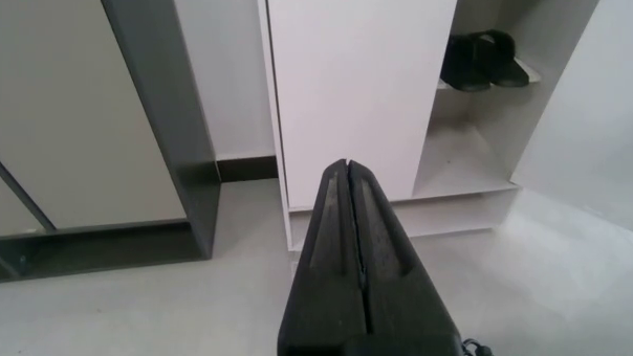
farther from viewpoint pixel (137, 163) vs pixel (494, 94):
pixel (494, 94)
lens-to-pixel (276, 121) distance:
50.7 centimeters
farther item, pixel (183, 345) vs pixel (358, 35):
pixel (183, 345)
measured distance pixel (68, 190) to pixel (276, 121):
34.3 centimeters
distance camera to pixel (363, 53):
44.7 centimeters
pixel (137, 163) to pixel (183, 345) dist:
31.3 centimeters
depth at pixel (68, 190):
53.2 centimeters
